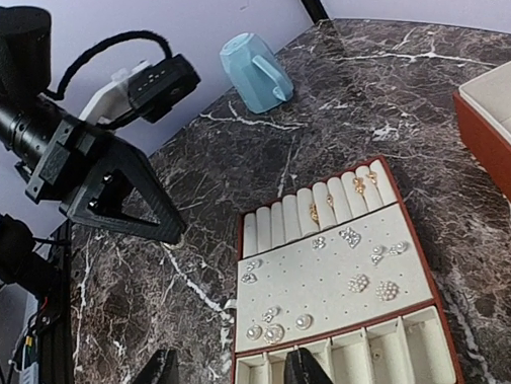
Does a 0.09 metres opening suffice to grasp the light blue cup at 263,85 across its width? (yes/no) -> yes
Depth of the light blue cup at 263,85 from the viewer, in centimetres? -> About 49.9 centimetres from the camera.
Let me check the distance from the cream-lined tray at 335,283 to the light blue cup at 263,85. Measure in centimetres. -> approx 34.3 centimetres
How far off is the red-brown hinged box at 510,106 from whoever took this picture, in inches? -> Roughly 9.5 inches from the viewpoint.
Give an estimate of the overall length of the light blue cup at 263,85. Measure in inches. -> I make the light blue cup at 263,85 about 4.7 inches.
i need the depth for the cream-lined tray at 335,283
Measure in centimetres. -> Its depth is about 23.9 centimetres.
